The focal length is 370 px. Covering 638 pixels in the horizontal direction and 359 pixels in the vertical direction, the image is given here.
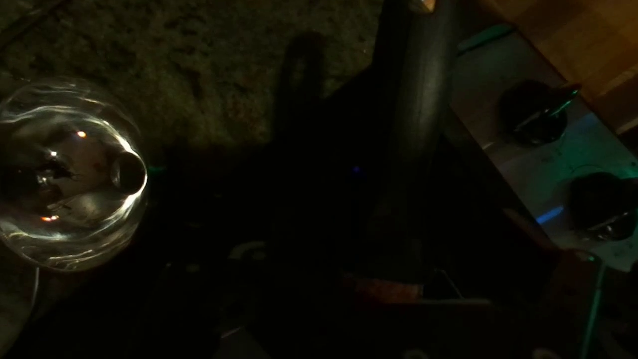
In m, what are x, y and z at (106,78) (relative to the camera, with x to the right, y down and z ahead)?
(-0.168, -0.080, 0.286)

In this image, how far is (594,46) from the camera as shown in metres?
1.000

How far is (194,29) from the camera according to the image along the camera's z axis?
10.75 inches

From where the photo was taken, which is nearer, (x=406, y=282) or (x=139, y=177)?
(x=406, y=282)

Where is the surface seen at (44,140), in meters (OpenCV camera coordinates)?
(-0.178, -0.026, 0.235)

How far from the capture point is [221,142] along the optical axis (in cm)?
27.1

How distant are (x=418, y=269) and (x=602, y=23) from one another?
47.10 inches

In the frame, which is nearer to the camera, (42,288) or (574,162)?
(574,162)

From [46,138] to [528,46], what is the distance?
1.096 feet

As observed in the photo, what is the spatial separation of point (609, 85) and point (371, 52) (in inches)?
42.49

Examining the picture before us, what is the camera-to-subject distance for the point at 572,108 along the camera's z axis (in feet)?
0.842

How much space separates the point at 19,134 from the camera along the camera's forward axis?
0.226m

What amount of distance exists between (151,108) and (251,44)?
92mm

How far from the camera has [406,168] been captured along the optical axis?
0.145m

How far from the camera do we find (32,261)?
227 millimetres

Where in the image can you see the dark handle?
(424, 89)

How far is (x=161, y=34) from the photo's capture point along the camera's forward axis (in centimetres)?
27.7

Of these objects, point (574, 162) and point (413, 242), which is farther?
point (574, 162)
